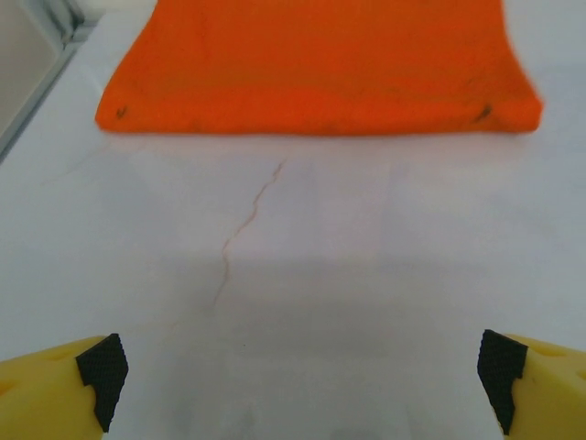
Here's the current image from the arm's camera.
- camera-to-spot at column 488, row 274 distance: 17.0 cm
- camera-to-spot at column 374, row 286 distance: 17.3 cm
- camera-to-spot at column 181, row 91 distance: 24.9 cm
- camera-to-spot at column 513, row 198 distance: 19.1 cm
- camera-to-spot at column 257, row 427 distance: 14.6 cm
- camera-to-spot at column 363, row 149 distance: 22.2 cm
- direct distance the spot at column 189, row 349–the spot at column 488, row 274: 14.5 cm
